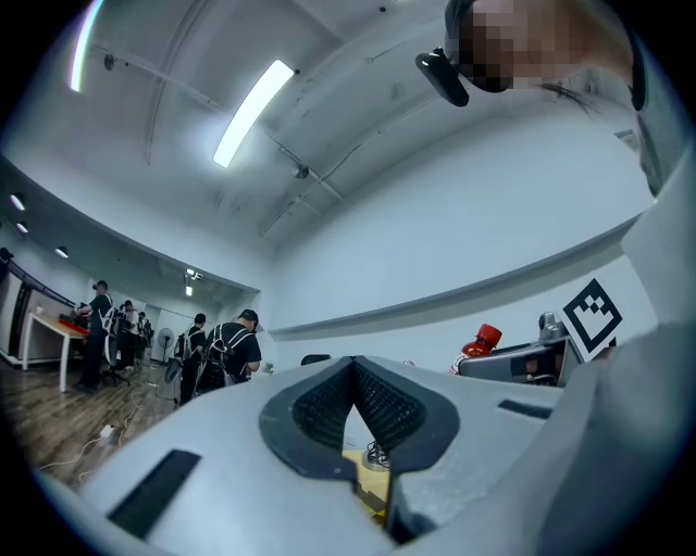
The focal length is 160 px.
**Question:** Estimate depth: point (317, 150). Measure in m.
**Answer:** ~1.73 m

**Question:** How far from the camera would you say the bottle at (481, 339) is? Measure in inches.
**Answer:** ~7 in

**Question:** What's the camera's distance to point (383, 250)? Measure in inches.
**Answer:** ~55 in

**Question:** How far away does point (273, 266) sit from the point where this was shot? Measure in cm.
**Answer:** ~286 cm

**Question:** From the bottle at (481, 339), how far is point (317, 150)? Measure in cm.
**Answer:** ~235 cm

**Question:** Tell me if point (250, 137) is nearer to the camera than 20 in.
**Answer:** No

